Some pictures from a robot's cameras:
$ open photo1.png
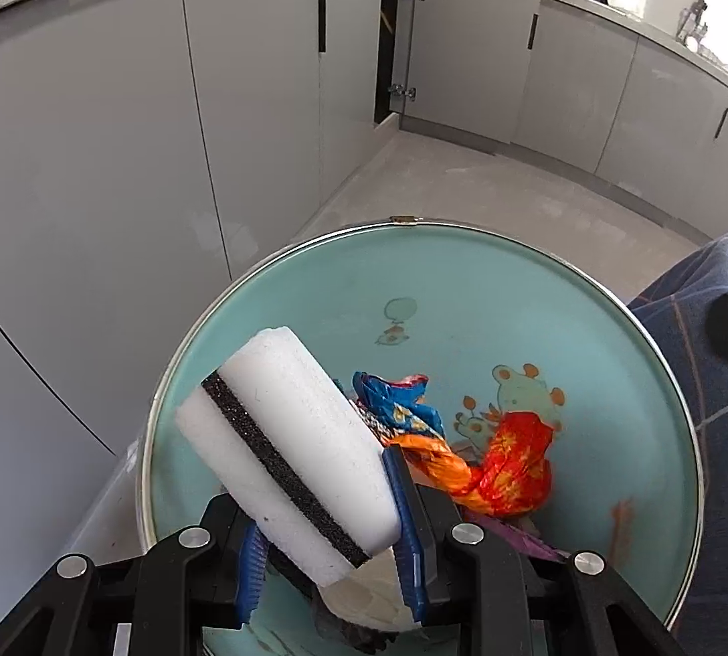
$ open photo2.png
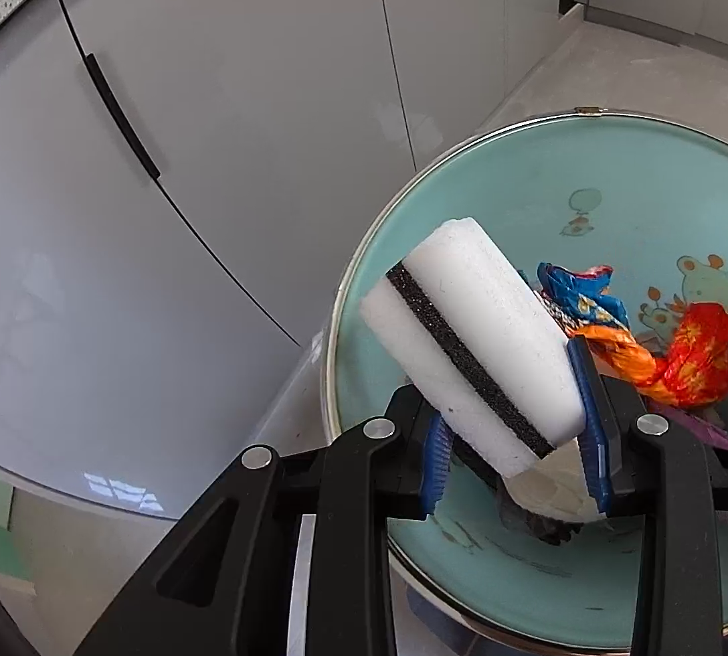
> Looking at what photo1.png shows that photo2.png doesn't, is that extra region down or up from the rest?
up
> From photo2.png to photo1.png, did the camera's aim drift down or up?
up
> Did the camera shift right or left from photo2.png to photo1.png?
right
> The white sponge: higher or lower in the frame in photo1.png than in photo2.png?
lower
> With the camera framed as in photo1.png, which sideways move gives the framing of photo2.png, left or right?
left
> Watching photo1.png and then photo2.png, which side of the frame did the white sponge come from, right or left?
left
